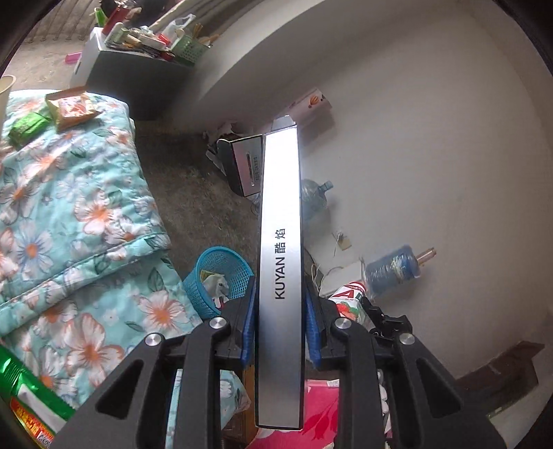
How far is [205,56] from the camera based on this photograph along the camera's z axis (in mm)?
860

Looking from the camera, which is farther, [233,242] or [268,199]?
[233,242]

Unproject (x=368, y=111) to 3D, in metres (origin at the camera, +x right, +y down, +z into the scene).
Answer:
(0.633, -0.829, 1.196)

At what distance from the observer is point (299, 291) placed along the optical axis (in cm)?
9.5

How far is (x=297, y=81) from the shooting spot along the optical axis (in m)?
1.278

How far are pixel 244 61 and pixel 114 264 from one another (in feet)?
3.825

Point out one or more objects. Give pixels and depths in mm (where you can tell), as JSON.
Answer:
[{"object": "floral quilt", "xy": [69, 214]}, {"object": "long silver KUYAN box", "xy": [281, 263], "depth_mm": 104}]

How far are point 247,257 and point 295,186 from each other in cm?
103.2

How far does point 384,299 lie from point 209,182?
1.634m

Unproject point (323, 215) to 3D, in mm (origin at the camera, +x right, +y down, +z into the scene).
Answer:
(351, -121, 1574)

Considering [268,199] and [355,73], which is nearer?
[268,199]

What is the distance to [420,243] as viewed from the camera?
53.30 inches

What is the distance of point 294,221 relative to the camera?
111mm

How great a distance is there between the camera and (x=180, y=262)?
793 mm

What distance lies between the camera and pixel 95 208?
187mm

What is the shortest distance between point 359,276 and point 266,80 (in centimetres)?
147.7

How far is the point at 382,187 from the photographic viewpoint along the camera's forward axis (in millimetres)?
1351

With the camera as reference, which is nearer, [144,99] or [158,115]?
[144,99]
